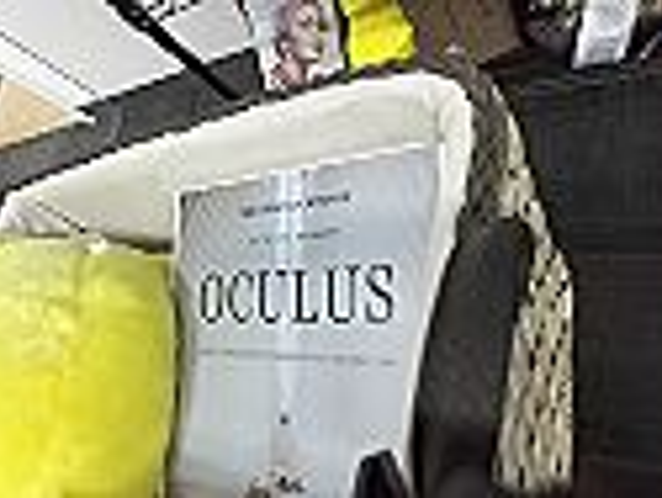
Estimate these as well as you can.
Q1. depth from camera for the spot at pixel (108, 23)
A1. 54 in

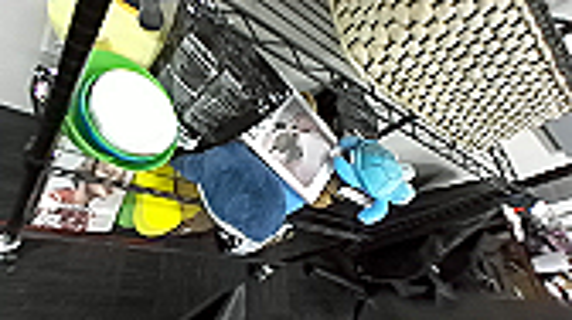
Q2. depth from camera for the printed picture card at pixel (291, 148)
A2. 27 in

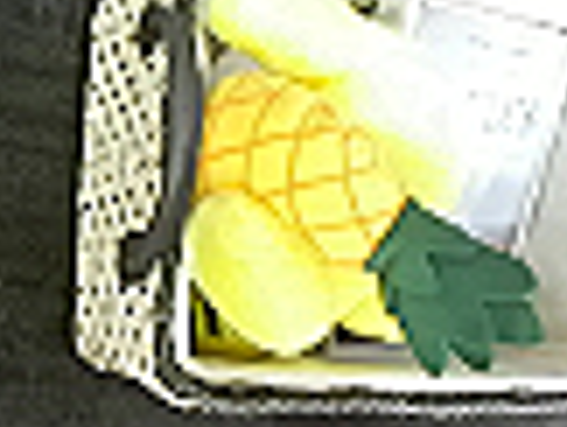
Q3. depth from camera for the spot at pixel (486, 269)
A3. 11 in

